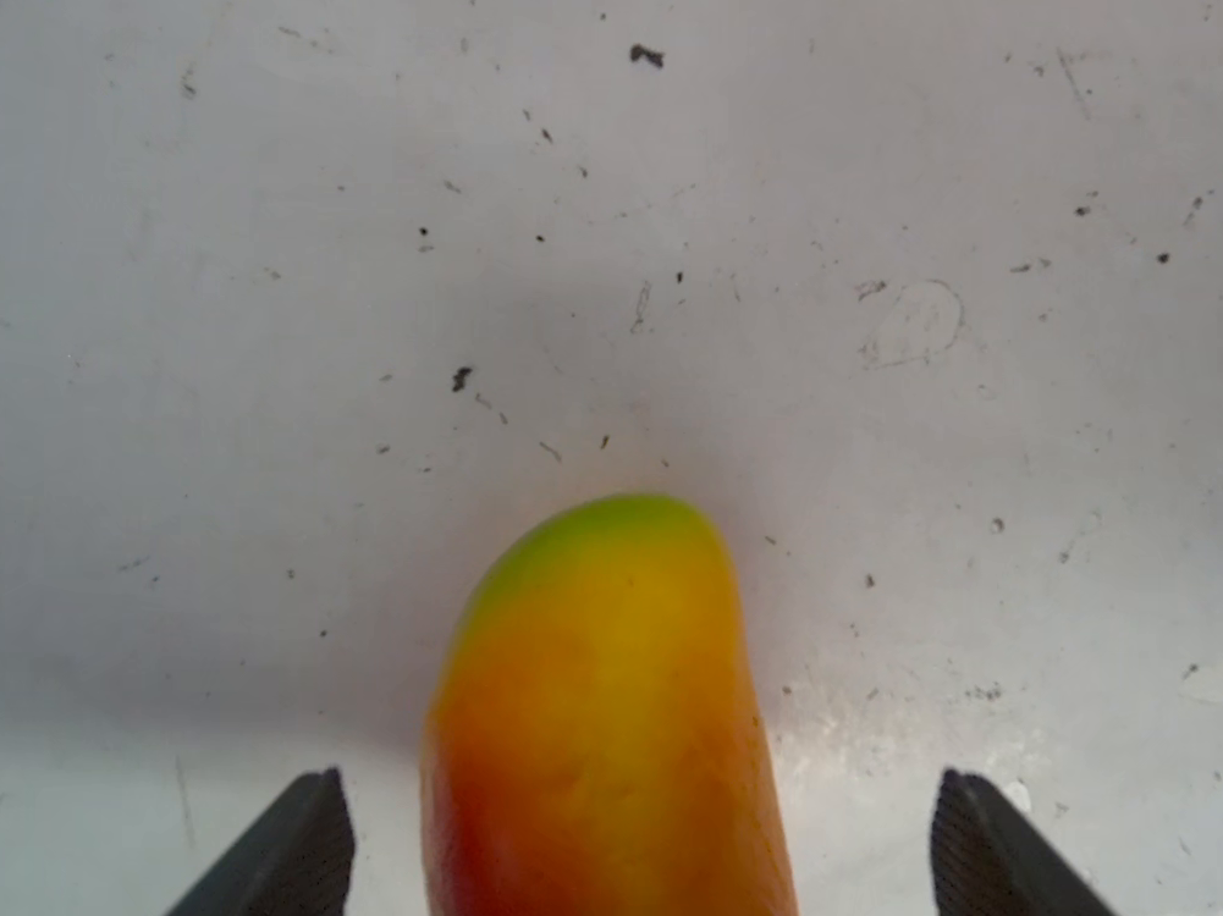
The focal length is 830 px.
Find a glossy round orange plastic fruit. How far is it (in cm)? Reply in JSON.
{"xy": [609, 870], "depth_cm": 9.3}
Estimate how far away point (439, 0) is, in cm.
12.9
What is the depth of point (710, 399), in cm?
13.5
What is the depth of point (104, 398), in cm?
12.7
